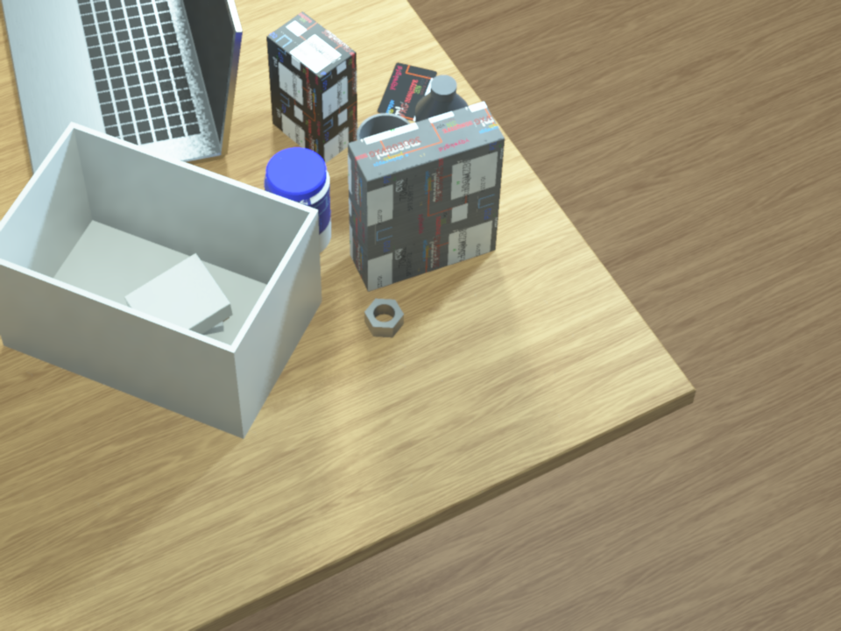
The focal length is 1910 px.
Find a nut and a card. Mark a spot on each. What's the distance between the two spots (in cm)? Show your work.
Nut: pixel (384, 309), depth ≈ 216.0 cm
Card: pixel (406, 90), depth ≈ 235.8 cm
Difference in the image plane ≈ 27.3 cm
Depth difference = 235.8 - 216.0 = 19.8 cm
Straight-line distance = sqrt(difference in the image plane^2 + depth difference^2) = sqrt(27.3^2 + 19.8^2) = 33.7 cm
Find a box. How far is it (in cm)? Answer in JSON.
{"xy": [183, 297], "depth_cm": 204.9}
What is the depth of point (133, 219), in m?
2.194
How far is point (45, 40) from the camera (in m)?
2.380
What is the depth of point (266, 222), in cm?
208.4
